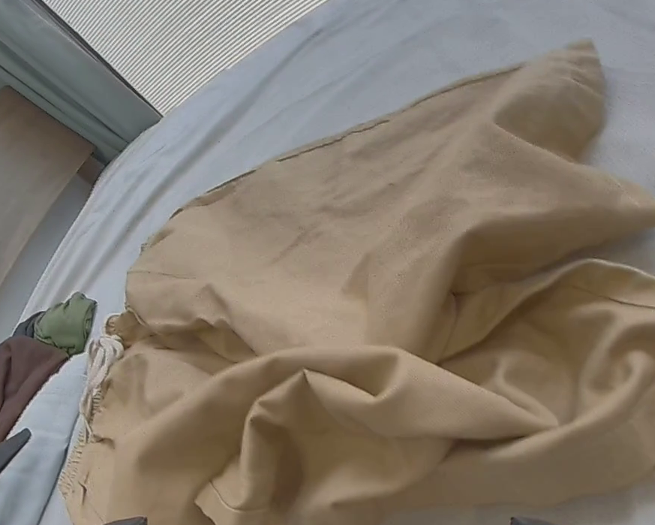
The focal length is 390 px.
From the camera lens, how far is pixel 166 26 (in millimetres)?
1068

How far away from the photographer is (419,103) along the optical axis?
291 mm

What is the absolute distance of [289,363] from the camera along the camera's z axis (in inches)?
5.56

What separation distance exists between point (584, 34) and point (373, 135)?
0.19 m

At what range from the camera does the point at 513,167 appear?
0.15 meters

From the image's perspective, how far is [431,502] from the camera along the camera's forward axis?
125 millimetres

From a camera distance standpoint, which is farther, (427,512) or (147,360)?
(147,360)

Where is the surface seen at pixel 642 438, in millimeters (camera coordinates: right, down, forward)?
(100, 51, 92)

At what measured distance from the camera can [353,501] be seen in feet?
0.41

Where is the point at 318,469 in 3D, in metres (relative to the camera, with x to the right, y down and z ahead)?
(-0.004, 0.081, 0.138)

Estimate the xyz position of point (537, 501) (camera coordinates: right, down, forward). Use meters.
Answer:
(0.072, 0.077, 0.104)

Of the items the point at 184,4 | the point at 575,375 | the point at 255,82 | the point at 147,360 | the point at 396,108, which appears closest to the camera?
the point at 575,375

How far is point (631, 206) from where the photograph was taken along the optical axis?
0.408ft

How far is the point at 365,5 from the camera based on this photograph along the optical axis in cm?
62.9

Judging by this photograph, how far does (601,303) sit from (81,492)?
0.38m

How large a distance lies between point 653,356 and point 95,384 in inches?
14.65

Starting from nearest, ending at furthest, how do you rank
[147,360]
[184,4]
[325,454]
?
1. [325,454]
2. [147,360]
3. [184,4]

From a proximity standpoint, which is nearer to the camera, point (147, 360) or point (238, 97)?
point (147, 360)

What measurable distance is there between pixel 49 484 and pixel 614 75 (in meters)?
0.60

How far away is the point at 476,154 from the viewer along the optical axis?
0.15 m

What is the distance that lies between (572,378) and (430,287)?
6.0 centimetres

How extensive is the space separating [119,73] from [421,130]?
50.30 inches

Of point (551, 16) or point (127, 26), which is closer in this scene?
point (551, 16)
